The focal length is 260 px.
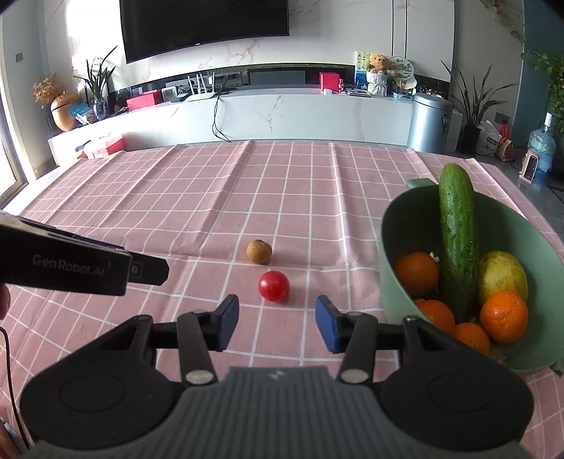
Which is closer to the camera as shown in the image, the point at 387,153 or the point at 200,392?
the point at 200,392

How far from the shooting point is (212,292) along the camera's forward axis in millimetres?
243

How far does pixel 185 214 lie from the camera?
0.343m

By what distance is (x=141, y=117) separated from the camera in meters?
1.573

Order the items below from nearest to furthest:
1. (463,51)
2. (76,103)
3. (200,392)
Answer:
(200,392)
(463,51)
(76,103)

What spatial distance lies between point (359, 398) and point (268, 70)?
6.503ft

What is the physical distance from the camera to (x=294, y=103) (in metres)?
1.488

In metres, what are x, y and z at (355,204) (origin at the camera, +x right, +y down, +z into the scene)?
(0.104, -0.045, 0.342)

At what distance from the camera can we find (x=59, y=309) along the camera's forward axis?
8.65 inches

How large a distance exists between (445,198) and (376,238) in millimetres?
101

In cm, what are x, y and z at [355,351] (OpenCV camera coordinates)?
(2.2, 3.2, 6.9)

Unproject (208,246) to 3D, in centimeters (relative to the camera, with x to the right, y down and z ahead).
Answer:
(-7.8, 0.9, 28.8)

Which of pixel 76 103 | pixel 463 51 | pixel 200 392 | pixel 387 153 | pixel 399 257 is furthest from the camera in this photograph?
pixel 76 103

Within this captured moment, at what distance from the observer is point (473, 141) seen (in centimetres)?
146.0

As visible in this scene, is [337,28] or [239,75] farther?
[239,75]

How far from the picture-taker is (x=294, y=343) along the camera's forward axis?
0.201m

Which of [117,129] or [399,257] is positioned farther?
[117,129]

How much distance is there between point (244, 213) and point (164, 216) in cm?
11.5

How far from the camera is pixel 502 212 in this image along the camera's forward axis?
201 mm

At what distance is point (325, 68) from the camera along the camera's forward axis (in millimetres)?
1554

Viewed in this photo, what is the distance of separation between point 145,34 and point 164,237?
1.915 meters

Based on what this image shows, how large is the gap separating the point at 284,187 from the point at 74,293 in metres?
0.322

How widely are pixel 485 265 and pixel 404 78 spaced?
1.780 meters
